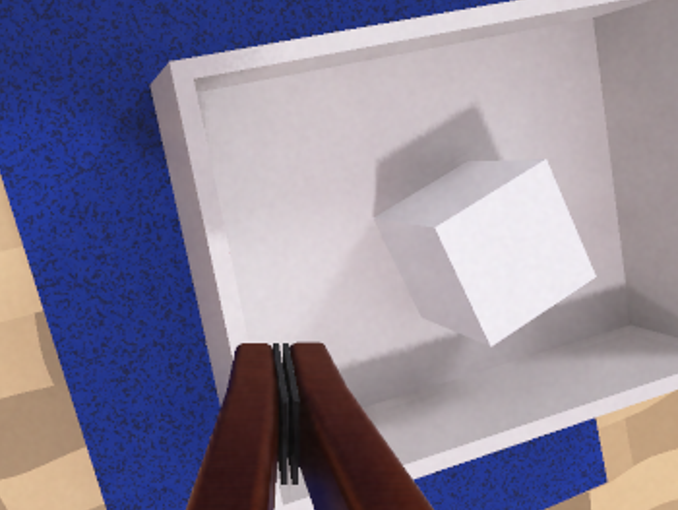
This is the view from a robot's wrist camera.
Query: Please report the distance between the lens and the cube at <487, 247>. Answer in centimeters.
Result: The camera is 27.6 cm from the cube at <487, 247>.
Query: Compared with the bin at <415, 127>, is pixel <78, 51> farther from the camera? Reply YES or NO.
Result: NO
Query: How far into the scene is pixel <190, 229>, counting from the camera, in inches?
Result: 10.3 in.
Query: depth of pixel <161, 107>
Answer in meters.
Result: Roughly 0.257 m from the viewpoint.
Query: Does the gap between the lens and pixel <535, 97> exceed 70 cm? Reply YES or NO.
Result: NO
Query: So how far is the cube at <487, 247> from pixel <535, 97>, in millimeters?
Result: It comes to 107 mm.
